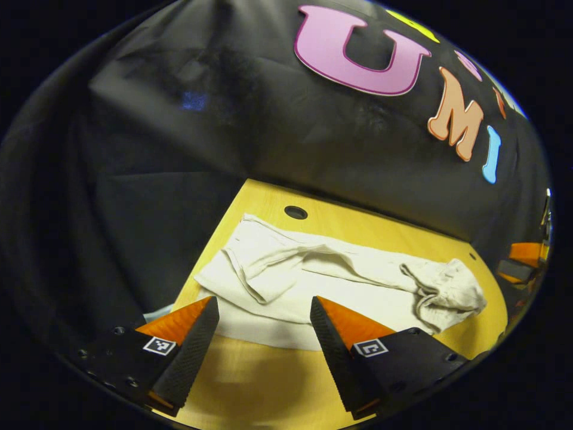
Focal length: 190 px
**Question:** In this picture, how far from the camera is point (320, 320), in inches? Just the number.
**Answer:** 4.5

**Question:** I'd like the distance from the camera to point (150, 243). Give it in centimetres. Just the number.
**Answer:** 44.3

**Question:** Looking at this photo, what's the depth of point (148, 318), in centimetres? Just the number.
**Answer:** 49.2

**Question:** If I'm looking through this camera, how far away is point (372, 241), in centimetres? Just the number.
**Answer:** 42.2

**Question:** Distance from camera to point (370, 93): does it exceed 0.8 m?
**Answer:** nope

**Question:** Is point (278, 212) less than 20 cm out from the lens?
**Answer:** nope

